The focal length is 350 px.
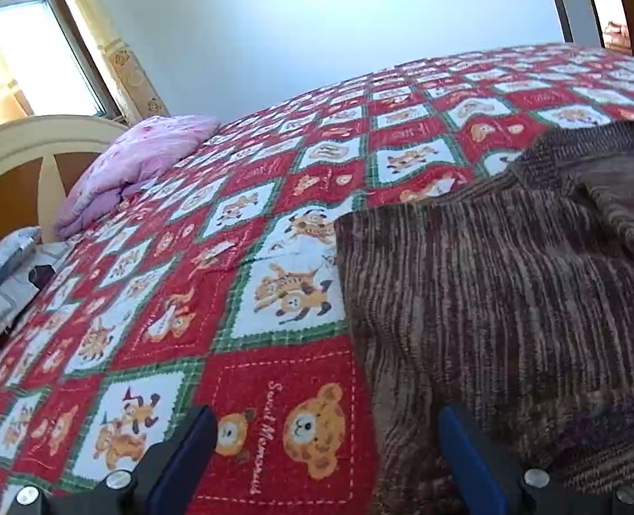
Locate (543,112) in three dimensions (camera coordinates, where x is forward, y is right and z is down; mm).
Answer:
(295, 237, -168)

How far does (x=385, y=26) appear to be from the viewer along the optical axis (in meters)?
1.630

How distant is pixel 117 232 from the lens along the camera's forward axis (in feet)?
1.894

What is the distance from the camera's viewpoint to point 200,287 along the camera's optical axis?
9.91 inches

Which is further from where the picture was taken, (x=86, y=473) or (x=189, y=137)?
(x=189, y=137)

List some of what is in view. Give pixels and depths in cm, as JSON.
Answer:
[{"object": "patchwork quilt", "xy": [277, 247], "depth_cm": 25.7}]

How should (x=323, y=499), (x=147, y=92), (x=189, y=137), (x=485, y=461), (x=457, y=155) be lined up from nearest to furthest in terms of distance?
(x=485, y=461), (x=323, y=499), (x=457, y=155), (x=189, y=137), (x=147, y=92)

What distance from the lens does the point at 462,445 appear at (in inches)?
3.03

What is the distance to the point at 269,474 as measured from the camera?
112 mm

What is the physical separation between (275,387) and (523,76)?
61.2 centimetres

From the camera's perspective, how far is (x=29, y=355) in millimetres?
319

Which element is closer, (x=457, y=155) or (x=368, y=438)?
(x=368, y=438)

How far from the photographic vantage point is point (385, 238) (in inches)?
7.65

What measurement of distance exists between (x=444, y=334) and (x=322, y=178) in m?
0.245

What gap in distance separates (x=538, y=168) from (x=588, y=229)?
0.066 meters

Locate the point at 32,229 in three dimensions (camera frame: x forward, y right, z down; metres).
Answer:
(0.612, -0.655, -0.098)

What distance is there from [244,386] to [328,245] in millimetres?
112

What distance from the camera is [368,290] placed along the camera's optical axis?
169 millimetres
